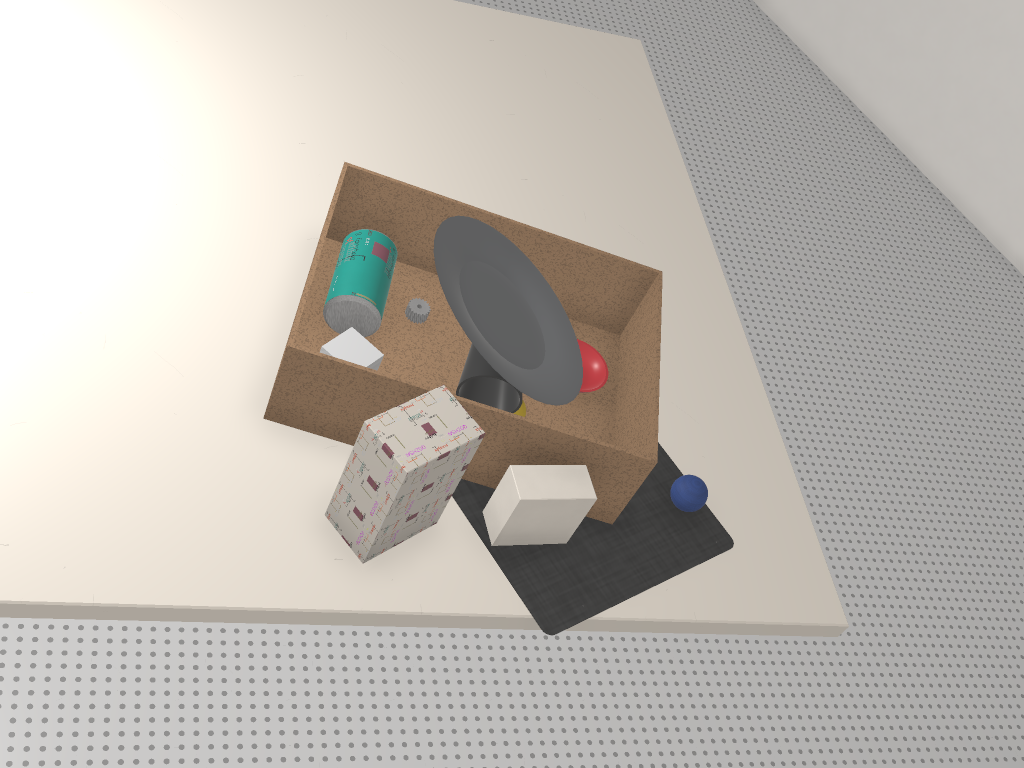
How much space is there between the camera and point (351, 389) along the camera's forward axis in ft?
4.240

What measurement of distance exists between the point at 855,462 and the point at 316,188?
60.43 inches

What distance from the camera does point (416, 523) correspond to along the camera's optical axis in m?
1.286

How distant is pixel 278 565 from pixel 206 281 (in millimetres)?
373

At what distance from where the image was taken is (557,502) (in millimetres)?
1297

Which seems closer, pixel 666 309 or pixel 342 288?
pixel 342 288

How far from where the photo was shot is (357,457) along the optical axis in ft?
3.961

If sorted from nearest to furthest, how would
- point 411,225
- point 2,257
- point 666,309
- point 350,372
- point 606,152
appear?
point 350,372 → point 2,257 → point 411,225 → point 666,309 → point 606,152

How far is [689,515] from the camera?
1.462 metres

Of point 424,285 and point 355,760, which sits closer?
point 424,285

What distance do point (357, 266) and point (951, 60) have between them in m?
2.507

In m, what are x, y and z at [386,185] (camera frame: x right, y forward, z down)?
(-0.146, 1.472, -0.230)

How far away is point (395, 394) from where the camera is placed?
1291 millimetres

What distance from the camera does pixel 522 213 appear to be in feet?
5.589

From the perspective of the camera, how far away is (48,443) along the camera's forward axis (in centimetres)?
123.3

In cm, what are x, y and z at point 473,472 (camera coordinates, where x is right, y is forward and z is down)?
(-4.2, 137.1, 9.6)

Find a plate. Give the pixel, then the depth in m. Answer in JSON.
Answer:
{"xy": [508, 310], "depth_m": 1.420}

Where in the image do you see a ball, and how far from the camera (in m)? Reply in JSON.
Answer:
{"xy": [689, 493], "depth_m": 1.432}

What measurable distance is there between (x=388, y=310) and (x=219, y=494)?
1.113ft
